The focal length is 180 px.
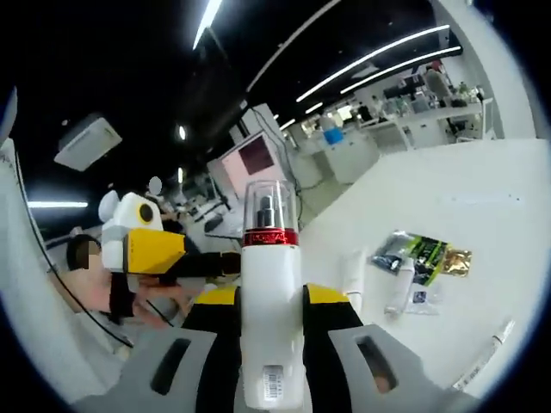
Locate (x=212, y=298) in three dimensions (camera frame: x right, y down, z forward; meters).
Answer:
(-0.032, 0.048, 0.085)

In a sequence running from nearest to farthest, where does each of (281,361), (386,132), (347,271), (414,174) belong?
(281,361), (347,271), (414,174), (386,132)

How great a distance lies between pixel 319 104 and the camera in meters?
4.36

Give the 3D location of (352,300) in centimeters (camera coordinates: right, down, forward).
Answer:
(13.1, 15.4, 25.0)

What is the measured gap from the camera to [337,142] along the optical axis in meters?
2.73

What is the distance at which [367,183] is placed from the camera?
2.381 ft

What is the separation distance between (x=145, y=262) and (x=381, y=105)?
536.4 cm

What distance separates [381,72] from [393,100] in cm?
82.3

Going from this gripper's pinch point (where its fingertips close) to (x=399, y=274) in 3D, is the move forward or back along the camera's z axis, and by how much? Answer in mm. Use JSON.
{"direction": "forward", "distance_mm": 108}

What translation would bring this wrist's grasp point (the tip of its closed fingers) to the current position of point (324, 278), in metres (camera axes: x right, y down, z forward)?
(0.103, 0.104, 0.246)

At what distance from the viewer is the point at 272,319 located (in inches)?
3.46

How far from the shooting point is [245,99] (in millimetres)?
414

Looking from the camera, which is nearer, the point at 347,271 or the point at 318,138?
the point at 347,271

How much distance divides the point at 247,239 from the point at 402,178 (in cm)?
72.0

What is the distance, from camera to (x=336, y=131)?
2747 mm

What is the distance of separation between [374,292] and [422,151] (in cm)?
89.5

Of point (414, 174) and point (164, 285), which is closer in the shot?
point (164, 285)

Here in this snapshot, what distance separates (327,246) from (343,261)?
0.306ft

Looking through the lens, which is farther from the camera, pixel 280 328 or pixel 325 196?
pixel 325 196

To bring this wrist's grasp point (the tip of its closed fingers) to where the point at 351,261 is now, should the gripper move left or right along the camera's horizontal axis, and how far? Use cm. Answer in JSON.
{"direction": "right", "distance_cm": 15.9}

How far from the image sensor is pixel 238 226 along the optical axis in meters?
0.59

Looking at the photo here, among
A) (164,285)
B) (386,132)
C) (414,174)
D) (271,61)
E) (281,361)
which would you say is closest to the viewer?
(281,361)

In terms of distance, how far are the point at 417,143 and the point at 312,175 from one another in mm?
2244

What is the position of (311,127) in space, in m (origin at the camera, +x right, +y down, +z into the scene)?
(1.049, -2.169, 4.577)

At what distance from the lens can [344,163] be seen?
2.65m

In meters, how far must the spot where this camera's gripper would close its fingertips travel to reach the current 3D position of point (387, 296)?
0.24

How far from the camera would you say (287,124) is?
4689 millimetres
